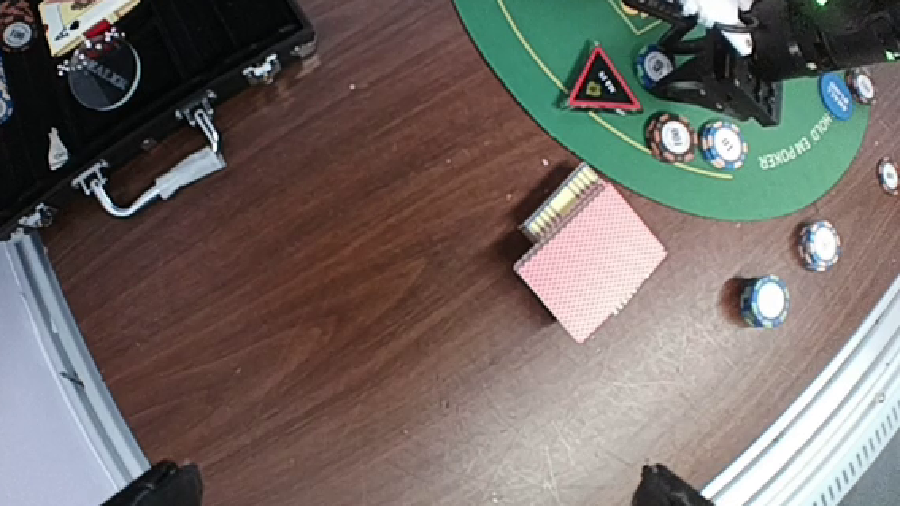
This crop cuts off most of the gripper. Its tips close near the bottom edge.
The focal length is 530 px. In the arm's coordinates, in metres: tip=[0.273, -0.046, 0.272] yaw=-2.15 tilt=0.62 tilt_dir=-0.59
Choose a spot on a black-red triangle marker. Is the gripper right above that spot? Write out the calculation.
Black-red triangle marker: at (602, 89)
Spot straight below the gripper: (405, 380)
Offset right in the picture ≈ 0.148 m
Offset up in the picture ≈ 0.213 m
Picture right, in the arm's axes = (cos(yaw), sin(yaw)) = (cos(-2.15), sin(-2.15)) = (-0.547, -0.837)
Picture up, in the arm's axes = (-sin(yaw), cos(yaw)) = (0.837, -0.547)
Move = offset right × picture right + offset up × picture up = 0.148 × (-0.547, -0.837) + 0.213 × (0.837, -0.547) = (0.097, -0.240) m
Goal = tip + move = (0.273, -0.046) + (0.097, -0.240) = (0.370, -0.286) m
Distance to move = √(0.097² + (-0.240)²) = 0.259 m
Lined up (within 0.02 m)? 0.259 ≥ 0.02, so no
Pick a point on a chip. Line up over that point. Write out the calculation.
Chip: at (672, 141)
Spot straight below the gripper: (405, 380)
Offset right in the picture ≈ 0.204 m
Offset up in the picture ≈ 0.173 m
Picture right, in the arm's axes = (cos(yaw), sin(yaw)) = (cos(-2.15), sin(-2.15)) = (-0.547, -0.837)
Picture up, in the arm's axes = (-sin(yaw), cos(yaw)) = (0.837, -0.547)
Move = offset right × picture right + offset up × picture up = 0.204 × (-0.547, -0.837) + 0.173 × (0.837, -0.547) = (0.033, -0.265) m
Goal = tip + move = (0.273, -0.046) + (0.033, -0.265) = (0.306, -0.311) m
Distance to move = √(0.033² + (-0.265)²) = 0.267 m
Lined up before moving (within 0.02 m)? 0.267 ≥ 0.02, so no
